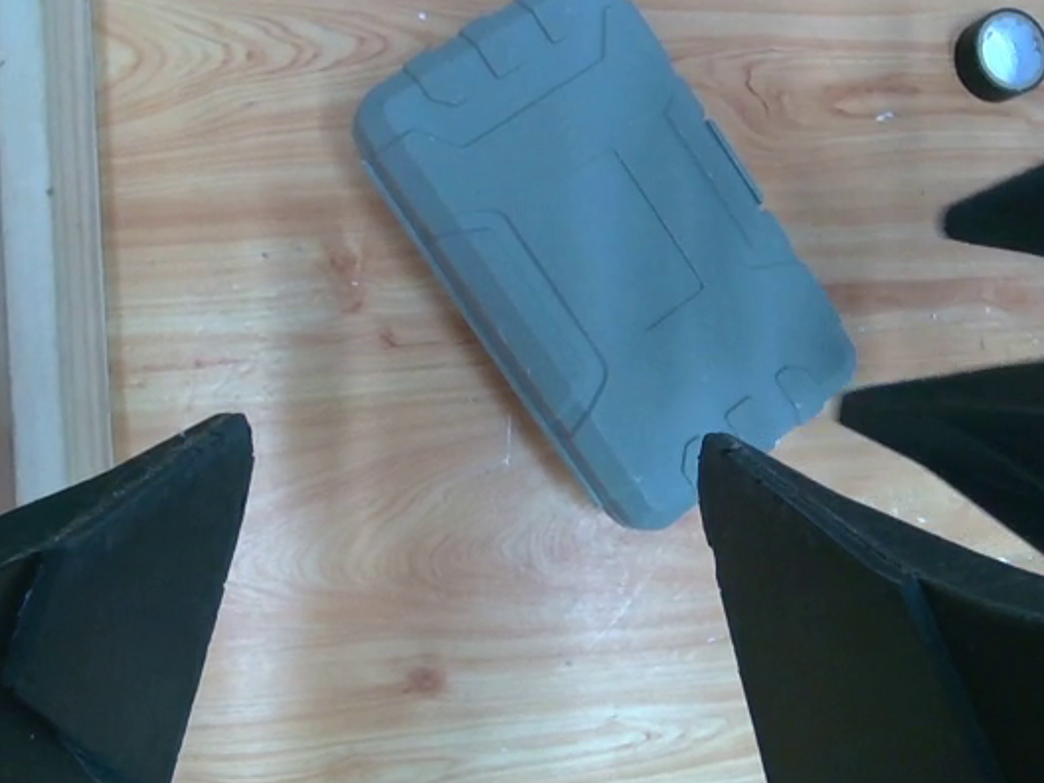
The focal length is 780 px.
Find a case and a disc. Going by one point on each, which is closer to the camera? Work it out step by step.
Case: at (602, 240), depth ≈ 28.8 cm
Disc: at (1013, 54), depth ≈ 36.5 cm
Compare the depths: 28.8 < 36.5
Answer: case
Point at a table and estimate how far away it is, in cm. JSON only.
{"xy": [424, 655], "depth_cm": 31.7}
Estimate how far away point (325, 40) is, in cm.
32.4
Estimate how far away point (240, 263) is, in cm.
31.3
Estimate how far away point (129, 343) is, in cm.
30.4
